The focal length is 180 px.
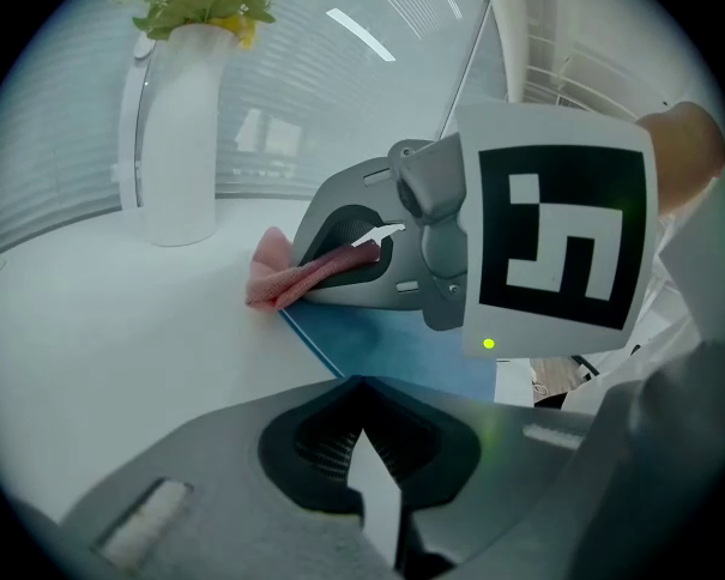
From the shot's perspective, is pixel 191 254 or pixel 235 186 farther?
pixel 235 186

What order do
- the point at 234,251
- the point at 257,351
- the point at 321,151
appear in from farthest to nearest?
1. the point at 321,151
2. the point at 234,251
3. the point at 257,351

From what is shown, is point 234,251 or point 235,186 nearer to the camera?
point 234,251

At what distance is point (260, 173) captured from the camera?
347mm

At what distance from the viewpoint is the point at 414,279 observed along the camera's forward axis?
0.118 meters

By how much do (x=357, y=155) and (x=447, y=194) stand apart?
58.6 centimetres

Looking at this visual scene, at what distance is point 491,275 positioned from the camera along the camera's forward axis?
7.4 centimetres

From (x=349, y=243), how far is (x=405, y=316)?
0.095m

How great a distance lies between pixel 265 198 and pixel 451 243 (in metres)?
0.463

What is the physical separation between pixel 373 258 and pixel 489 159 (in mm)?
103

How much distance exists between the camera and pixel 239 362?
0.103 m

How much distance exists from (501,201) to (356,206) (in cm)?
8.9

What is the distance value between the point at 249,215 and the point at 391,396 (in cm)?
36.3

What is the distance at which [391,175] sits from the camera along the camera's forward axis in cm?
10.5

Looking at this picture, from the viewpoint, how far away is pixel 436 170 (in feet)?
0.242

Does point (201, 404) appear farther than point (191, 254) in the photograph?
No

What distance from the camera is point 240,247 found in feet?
0.670

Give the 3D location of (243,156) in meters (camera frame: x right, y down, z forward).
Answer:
(-0.254, -0.292, 0.295)

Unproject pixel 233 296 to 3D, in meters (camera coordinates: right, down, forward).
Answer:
(-0.118, 0.006, 0.143)

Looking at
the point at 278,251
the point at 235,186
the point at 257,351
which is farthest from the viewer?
the point at 235,186

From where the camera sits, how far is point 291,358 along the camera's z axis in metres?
0.122

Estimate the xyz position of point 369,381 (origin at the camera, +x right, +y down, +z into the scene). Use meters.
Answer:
(0.004, 0.046, 0.084)

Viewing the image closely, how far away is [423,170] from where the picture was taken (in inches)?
2.99
